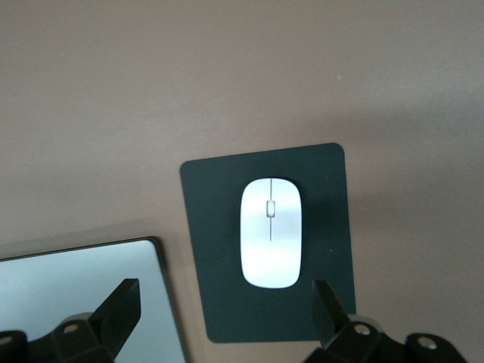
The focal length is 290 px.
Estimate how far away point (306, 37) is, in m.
0.265
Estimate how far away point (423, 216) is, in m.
0.279
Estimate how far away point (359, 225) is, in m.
0.288
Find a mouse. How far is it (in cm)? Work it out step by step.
Location: (271, 215)
Edge pixels: (270, 178), (270, 288)
Span in the image = 288 - 178 = 110 px
True span ≈ 11.2 cm
Depth = focal length * true span / span in the image = 290 * 11.2 / 110 = 29.5 cm
